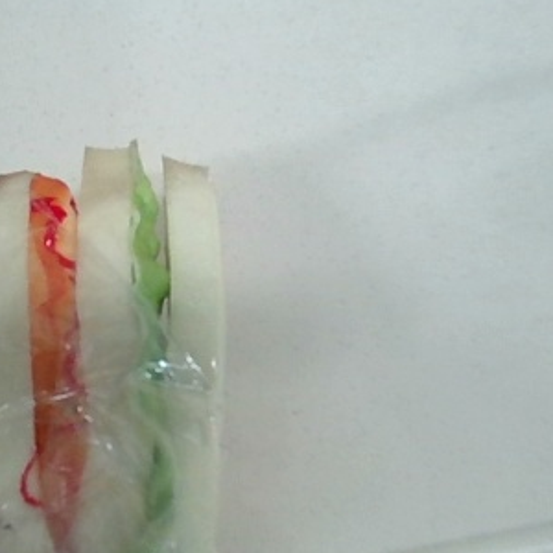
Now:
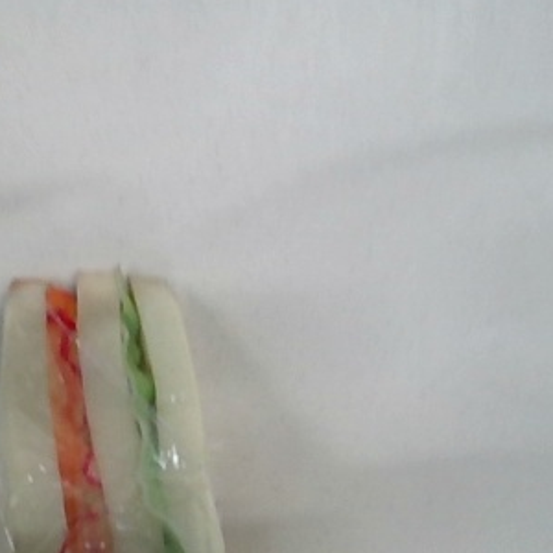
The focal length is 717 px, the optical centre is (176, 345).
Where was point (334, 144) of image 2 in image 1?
out of view
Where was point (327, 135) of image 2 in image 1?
out of view
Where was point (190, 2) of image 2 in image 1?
out of view
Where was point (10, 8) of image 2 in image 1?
out of view
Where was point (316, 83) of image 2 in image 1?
out of view
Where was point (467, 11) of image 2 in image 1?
out of view
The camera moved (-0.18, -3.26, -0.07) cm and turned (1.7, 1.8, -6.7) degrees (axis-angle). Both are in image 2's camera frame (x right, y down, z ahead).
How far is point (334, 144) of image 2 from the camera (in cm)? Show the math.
Same point in image 1: out of view, so can't triangulate
Depth ≈ 20.2 cm
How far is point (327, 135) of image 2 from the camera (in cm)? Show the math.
Same point in image 1: out of view, so can't triangulate
Depth ≈ 20.1 cm
